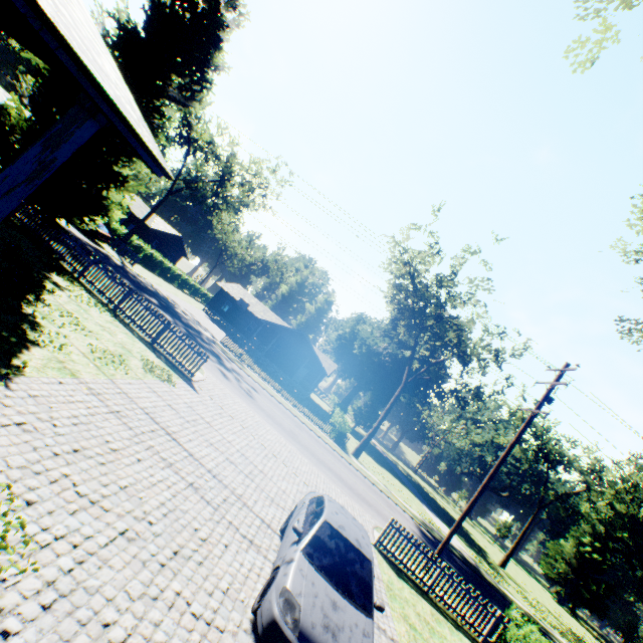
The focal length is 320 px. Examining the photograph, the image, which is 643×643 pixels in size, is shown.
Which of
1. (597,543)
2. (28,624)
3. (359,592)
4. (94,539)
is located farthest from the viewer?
(597,543)

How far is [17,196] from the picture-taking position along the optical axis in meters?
3.37

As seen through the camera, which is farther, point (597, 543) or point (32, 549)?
point (597, 543)

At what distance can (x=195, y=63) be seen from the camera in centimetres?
1584

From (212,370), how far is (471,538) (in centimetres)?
4573

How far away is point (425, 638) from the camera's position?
9.06 metres

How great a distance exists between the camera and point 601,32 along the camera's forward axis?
28.3ft

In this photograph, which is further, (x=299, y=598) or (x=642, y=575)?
(x=642, y=575)

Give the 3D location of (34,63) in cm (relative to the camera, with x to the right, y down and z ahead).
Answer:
(-1283, -1152, 1438)

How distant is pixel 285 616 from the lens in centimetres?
480

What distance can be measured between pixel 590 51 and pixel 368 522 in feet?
60.4

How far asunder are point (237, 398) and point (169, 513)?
11.2 m

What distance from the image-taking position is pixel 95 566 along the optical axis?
13.8 ft

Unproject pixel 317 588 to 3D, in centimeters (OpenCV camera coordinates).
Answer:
(-6, 442, 533)

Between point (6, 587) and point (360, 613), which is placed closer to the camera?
point (6, 587)

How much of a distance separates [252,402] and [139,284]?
15.1 m

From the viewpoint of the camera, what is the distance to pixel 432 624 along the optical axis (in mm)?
10227

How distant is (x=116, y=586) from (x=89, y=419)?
143 inches

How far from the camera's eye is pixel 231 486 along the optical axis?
337 inches

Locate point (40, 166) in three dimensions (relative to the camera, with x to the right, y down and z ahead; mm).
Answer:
(-2936, -1623, 3361)

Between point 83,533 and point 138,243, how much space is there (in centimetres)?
4174

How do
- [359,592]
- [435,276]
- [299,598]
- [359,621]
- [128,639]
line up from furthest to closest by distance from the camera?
[435,276] > [359,592] > [359,621] > [299,598] > [128,639]

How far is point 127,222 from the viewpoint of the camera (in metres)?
47.3
